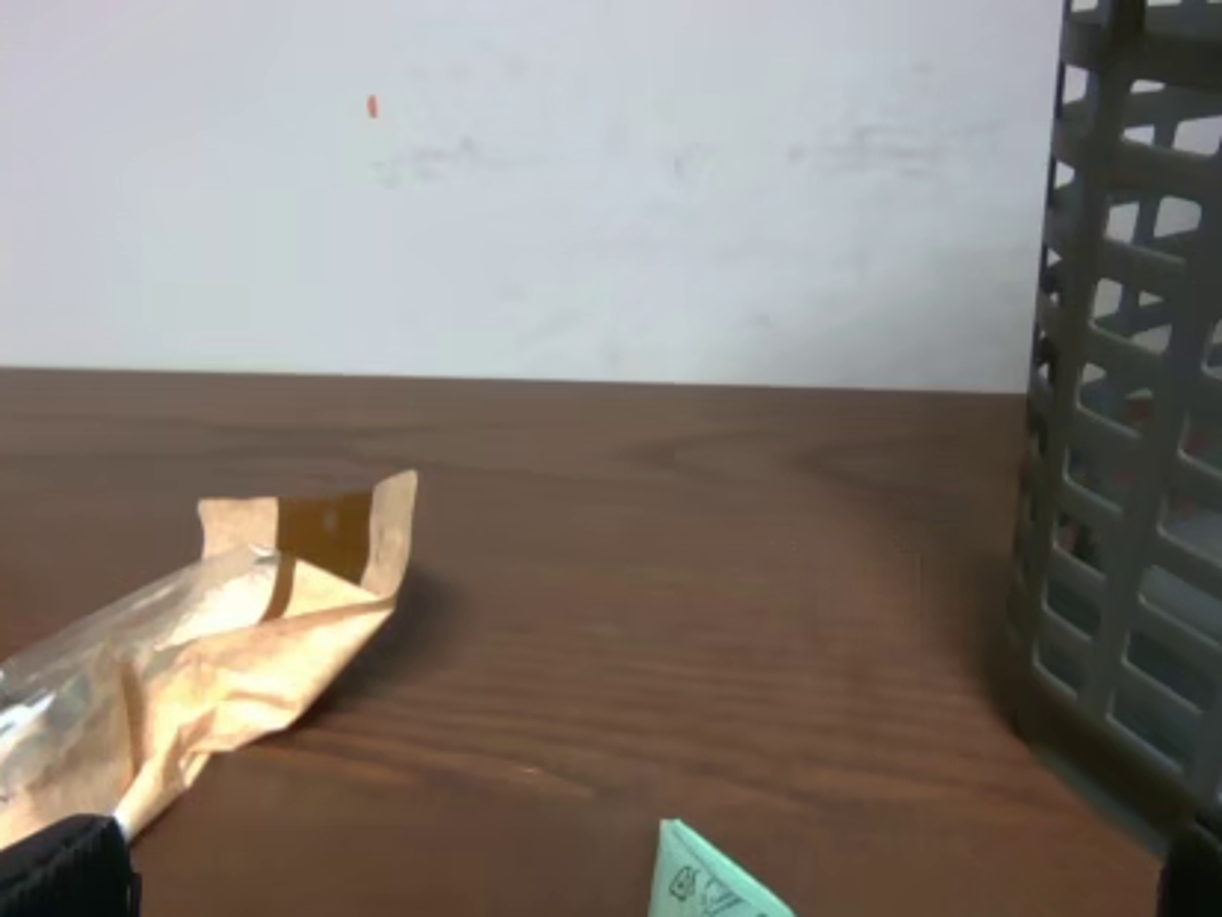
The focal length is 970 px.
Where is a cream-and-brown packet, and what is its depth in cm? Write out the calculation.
Pixel: (84, 735)
Edge pixels: (45, 644), (172, 800)
Apparent size = √((172 − 45)² + (800 − 644)²) = 201 px
True size ≈ 6.5 cm
Distance = focal length × true size ÷ apparent size = 970 × 6.5 ÷ 201 = 31.4 cm
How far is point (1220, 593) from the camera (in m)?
0.248
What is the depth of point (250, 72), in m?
0.551
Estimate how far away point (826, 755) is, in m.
0.333
